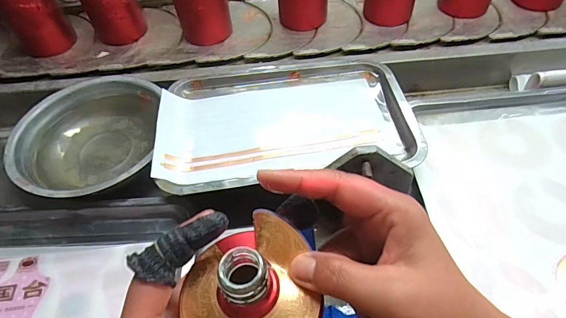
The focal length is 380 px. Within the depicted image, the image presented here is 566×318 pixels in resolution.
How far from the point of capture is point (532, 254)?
0.393 meters

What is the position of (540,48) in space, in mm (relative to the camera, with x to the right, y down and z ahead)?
(389, -168, 569)

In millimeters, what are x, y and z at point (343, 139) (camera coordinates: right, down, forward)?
(72, -23, 448)

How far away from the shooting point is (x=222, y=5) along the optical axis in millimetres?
598

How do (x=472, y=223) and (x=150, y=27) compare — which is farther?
(x=150, y=27)

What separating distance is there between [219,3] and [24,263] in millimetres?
444

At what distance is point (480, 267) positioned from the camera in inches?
14.90

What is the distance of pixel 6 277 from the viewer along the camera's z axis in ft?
1.346

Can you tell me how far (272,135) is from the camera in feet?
1.544

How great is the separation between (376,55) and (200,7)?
0.912 ft

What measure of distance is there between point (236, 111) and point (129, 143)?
0.524 feet

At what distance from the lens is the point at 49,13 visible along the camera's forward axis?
58.7 centimetres

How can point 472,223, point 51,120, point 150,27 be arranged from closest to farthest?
point 472,223, point 51,120, point 150,27

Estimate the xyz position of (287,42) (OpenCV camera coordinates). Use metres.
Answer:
(0.007, -0.189, 0.612)

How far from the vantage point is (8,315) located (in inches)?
15.16

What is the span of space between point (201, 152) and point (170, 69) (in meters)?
0.197

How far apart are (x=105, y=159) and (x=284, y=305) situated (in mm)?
395

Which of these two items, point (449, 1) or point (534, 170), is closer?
point (534, 170)

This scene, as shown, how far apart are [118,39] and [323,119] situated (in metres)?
0.380

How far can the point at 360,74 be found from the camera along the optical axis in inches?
20.70

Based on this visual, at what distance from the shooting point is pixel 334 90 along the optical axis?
51.2 cm

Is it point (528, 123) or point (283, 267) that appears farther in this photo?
point (528, 123)

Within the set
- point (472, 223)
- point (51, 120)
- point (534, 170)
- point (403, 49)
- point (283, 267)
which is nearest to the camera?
point (283, 267)
